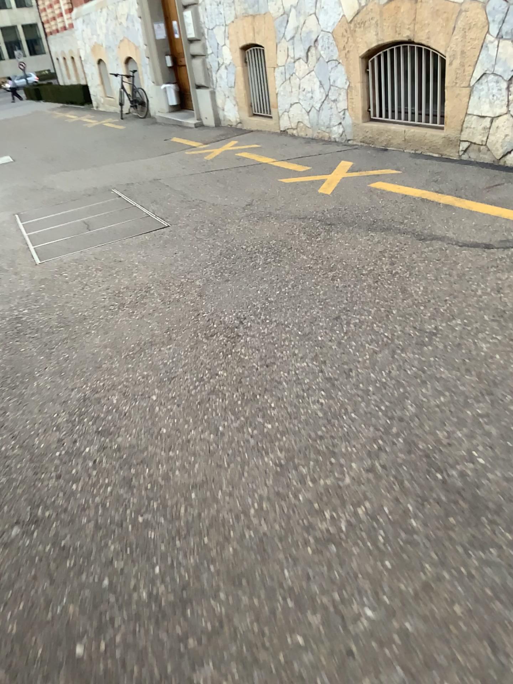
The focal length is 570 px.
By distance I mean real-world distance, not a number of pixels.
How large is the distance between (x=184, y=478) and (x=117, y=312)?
175 centimetres

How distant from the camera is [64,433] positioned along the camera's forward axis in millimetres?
2463

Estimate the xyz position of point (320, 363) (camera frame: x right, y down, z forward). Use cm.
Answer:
(30, 13, 260)

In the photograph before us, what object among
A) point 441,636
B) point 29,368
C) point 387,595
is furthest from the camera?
point 29,368

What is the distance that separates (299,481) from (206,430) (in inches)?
20.0

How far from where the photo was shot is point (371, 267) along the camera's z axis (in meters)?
3.49

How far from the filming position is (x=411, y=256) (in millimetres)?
3523

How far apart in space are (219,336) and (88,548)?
4.59ft

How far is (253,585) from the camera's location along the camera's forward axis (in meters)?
1.60

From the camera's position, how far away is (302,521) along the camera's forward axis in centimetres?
177

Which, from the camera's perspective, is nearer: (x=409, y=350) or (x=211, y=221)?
(x=409, y=350)

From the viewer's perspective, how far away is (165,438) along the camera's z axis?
2.28m

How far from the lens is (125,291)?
3867mm

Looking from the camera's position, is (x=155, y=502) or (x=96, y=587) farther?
(x=155, y=502)

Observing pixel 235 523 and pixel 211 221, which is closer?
pixel 235 523

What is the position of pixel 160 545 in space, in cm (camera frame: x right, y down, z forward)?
(-30, 66, 179)

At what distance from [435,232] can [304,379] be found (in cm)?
186

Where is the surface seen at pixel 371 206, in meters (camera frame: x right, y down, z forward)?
(0.94, -1.04, 4.59)

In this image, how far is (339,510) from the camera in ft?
5.84

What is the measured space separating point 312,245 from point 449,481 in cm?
249

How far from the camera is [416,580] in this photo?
59.8 inches

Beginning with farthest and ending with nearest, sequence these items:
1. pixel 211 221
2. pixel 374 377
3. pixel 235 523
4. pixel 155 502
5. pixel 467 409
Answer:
1. pixel 211 221
2. pixel 374 377
3. pixel 467 409
4. pixel 155 502
5. pixel 235 523

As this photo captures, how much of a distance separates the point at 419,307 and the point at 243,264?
142cm
